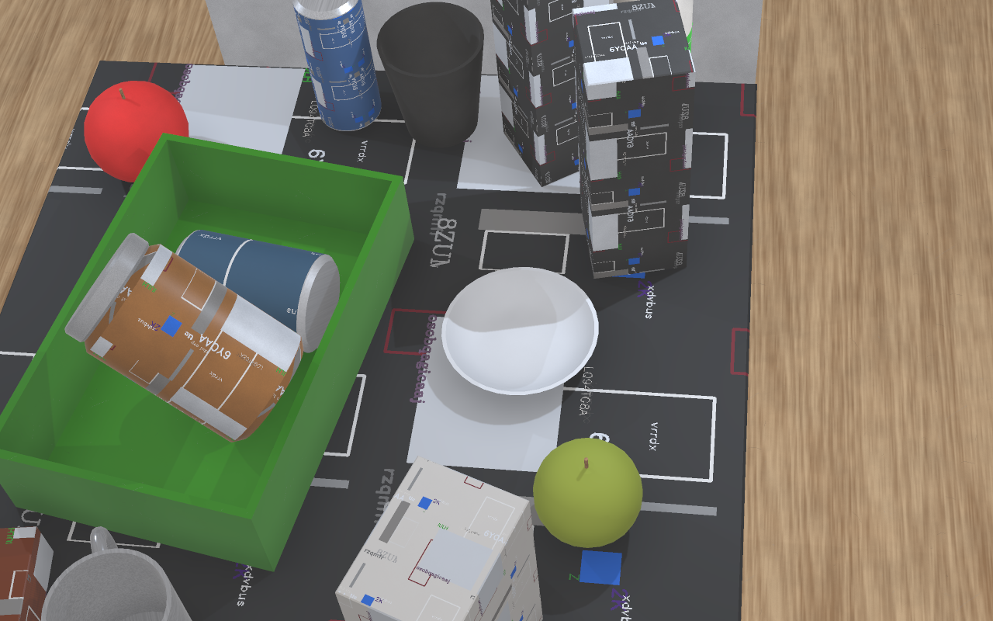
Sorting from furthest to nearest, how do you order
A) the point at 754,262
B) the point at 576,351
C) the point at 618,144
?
the point at 754,262 > the point at 576,351 > the point at 618,144

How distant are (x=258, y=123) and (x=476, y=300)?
0.283 m

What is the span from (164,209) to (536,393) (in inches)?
13.32

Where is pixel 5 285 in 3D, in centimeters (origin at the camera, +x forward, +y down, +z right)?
(218.1, -3.7, -71.9)

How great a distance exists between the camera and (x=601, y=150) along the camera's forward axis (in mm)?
1028

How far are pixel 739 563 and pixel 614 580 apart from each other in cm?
8.5

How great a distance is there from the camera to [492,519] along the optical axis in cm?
84.6

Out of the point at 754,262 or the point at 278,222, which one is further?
the point at 754,262

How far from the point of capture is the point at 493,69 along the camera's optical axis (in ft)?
5.453

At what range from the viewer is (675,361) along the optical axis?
109.4 cm

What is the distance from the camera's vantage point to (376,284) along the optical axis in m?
1.111

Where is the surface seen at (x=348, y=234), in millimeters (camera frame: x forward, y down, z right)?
(1185, -61, -118)

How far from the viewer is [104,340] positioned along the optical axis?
94.2 cm

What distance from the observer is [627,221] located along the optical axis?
3.583 feet

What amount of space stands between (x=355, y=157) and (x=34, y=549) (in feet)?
1.378

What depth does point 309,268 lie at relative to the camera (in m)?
1.072

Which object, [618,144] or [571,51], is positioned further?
[571,51]
